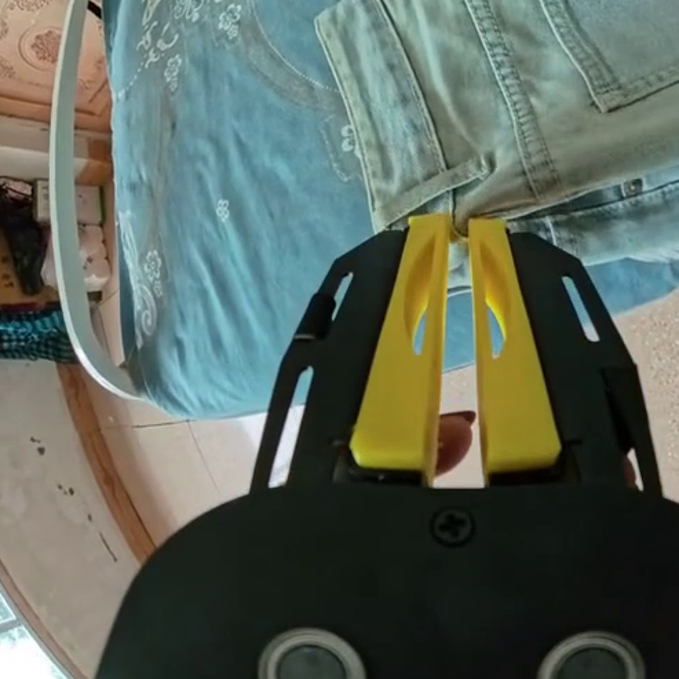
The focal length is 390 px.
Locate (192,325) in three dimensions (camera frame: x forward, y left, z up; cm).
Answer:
(56.3, 21.5, 1.2)

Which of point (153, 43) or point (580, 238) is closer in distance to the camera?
point (580, 238)

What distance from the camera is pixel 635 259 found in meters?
0.250

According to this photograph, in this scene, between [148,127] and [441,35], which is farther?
[148,127]

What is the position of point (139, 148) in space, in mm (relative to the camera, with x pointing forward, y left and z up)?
(598, 371, 300)

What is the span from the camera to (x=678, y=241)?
221 mm

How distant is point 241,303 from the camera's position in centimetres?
49.5

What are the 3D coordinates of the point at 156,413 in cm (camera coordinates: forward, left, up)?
(218.8, 105.7, -45.9)

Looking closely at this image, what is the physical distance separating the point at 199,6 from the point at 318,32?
310 mm

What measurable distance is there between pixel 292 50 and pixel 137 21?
19.89 inches

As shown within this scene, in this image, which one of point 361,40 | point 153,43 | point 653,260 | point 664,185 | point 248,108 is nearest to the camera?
point 664,185

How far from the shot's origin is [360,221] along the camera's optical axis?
379 millimetres

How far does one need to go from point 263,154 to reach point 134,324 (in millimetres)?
395

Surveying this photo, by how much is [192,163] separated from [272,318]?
0.860ft

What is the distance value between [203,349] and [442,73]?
46.6cm

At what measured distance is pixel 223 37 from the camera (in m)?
0.455

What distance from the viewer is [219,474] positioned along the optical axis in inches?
80.52

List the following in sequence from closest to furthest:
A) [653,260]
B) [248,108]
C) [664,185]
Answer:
[664,185] → [653,260] → [248,108]

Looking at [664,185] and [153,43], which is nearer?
[664,185]

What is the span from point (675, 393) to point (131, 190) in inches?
52.80

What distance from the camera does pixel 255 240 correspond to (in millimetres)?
463

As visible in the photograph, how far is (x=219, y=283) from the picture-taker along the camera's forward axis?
1.680 feet

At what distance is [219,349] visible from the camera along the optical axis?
1.757 ft
